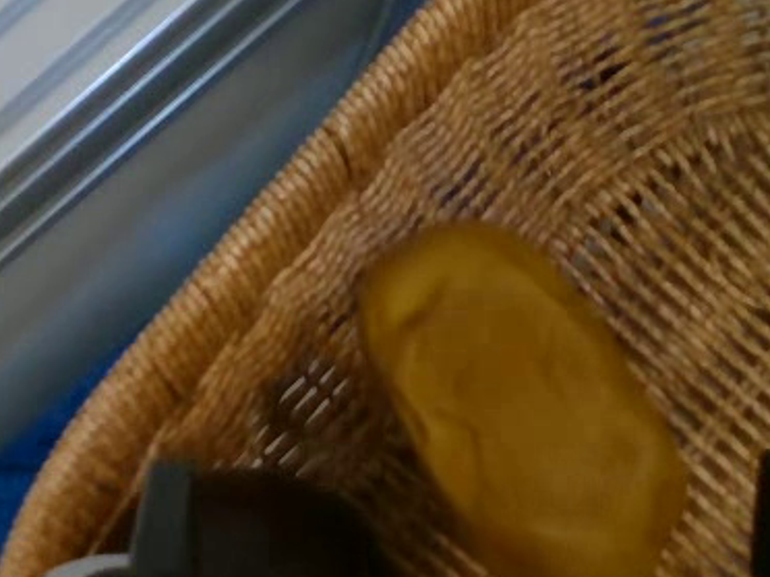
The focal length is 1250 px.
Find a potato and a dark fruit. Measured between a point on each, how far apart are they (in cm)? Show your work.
Potato: pixel (516, 404), depth: about 27.0 cm
Dark fruit: pixel (299, 557), depth: about 26.2 cm
Offset across the image: about 5.7 cm
Depth offset = 27.0 - 26.2 = 0.8 cm
Distance = sqrt(offset across the image^2 + depth offset^2) = sqrt(5.7^2 + 0.8^2) = 5.8 cm
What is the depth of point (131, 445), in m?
0.287
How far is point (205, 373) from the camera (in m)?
0.296
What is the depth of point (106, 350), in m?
0.616
